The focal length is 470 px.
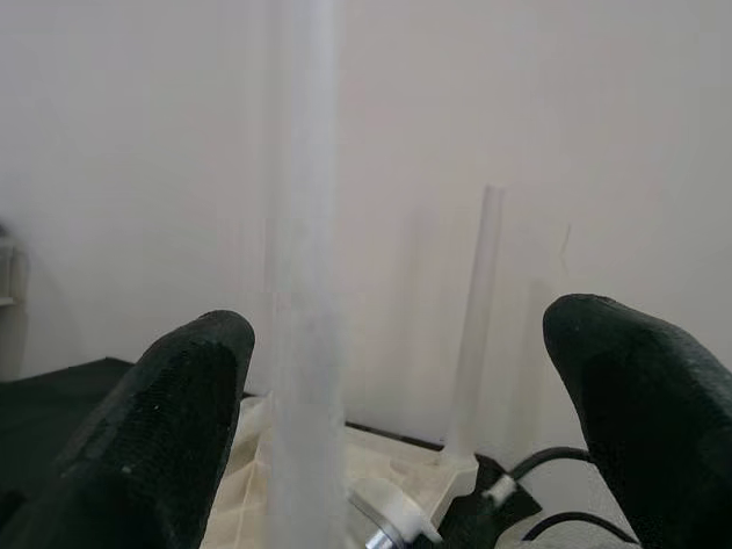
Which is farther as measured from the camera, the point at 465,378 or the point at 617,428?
the point at 465,378

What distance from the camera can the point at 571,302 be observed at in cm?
9.3

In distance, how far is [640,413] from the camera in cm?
7.2

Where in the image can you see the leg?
[304, 286]

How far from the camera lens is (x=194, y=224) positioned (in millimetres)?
882

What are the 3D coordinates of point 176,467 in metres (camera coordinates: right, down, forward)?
(-0.026, 0.026, 0.064)

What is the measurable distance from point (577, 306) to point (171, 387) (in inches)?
2.87

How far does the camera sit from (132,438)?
6.0cm

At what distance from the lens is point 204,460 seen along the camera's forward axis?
72mm

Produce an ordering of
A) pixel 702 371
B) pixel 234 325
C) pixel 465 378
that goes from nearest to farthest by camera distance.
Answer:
pixel 702 371
pixel 234 325
pixel 465 378

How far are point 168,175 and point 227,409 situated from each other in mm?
902

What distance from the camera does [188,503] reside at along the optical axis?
0.067 meters

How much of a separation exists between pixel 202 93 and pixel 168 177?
16.7 cm

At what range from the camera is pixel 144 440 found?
0.199 ft

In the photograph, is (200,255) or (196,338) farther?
(200,255)

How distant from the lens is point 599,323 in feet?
0.267

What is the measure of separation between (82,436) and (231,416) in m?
0.028

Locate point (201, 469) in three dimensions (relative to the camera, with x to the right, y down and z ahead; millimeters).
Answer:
(-25, 29, 71)
